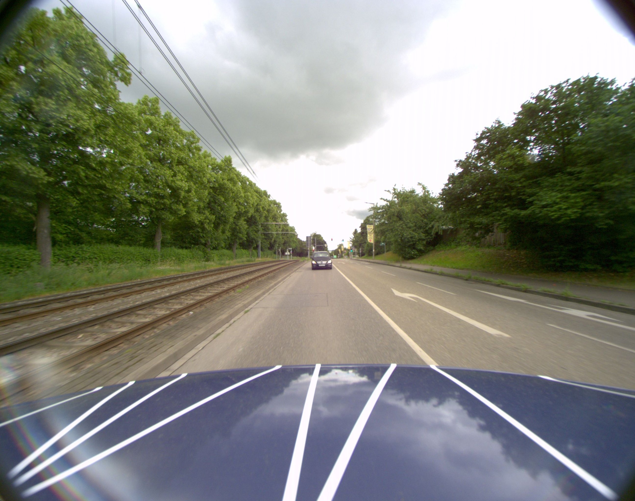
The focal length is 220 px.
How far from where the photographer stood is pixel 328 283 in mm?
11174

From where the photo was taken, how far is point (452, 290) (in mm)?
9203

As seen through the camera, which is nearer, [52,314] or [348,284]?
[52,314]

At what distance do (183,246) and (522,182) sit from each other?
86.8 feet

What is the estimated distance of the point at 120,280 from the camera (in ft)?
37.5

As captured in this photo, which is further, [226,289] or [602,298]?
[226,289]

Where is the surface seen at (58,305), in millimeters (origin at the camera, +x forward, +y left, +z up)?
(7413, 8652, -1753)

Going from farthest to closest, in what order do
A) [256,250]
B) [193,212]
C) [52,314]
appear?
[256,250] > [193,212] > [52,314]

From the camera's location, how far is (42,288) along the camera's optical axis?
8038 millimetres

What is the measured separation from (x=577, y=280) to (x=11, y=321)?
19.6 metres

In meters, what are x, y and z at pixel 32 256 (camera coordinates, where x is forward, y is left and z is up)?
(10.54, 13.52, -0.16)

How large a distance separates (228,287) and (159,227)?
11780 millimetres

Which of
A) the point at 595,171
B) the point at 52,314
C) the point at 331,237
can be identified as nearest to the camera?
the point at 52,314

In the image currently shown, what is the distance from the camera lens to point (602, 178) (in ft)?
26.4

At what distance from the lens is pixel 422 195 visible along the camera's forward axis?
1039 inches

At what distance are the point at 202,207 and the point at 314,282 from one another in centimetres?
1767

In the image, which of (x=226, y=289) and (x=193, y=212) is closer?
(x=226, y=289)

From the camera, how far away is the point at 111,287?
1039cm

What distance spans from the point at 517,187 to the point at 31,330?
53.0 ft

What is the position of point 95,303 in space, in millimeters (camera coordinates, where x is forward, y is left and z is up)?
(8160, 8174, -1839)

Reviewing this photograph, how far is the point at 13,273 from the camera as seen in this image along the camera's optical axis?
9748mm

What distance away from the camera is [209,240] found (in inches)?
1040

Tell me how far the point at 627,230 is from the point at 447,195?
20.5 ft
